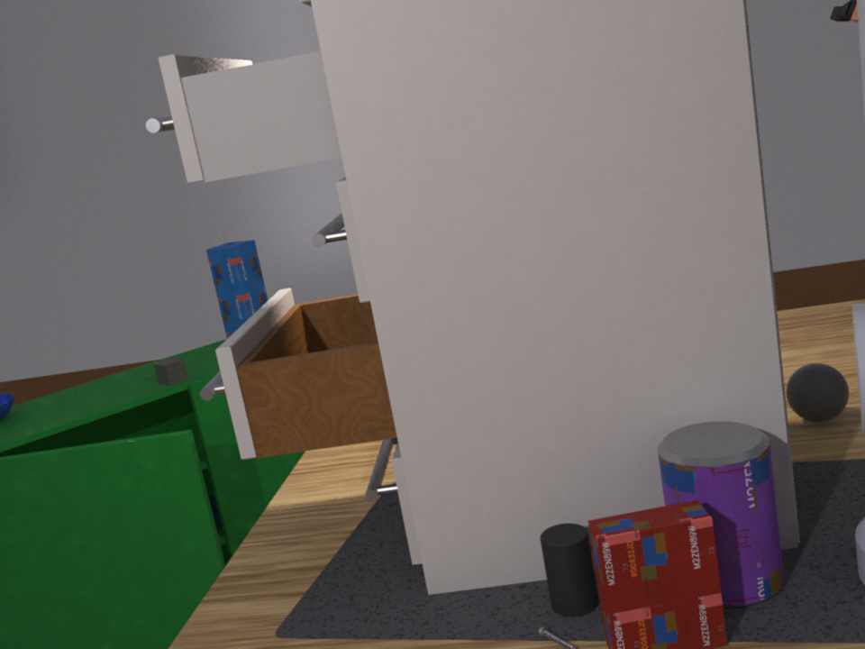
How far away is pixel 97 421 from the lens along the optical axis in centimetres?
193.1

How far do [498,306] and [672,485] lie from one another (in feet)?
0.559

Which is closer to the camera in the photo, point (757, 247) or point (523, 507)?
point (757, 247)

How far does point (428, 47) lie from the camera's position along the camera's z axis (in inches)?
25.60

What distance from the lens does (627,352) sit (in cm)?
69.2

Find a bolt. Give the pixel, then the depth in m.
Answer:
[555,638], 0.651 m

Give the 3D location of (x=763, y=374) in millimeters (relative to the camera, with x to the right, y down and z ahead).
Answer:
(235, 36, 689)

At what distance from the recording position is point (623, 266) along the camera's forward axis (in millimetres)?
677

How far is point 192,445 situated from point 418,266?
89.1cm

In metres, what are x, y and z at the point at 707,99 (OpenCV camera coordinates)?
(0.183, -0.150, 0.646)

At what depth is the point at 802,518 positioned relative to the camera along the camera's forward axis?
2.492 ft

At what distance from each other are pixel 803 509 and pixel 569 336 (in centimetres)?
25.5

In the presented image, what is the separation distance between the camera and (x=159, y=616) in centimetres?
154.8

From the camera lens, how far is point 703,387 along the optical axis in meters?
0.694

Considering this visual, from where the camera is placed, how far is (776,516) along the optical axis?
2.153 ft

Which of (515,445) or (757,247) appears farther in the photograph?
(515,445)

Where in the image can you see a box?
(659,579)

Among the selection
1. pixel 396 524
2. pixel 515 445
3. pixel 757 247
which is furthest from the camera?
pixel 396 524

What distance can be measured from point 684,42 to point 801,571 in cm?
37.5
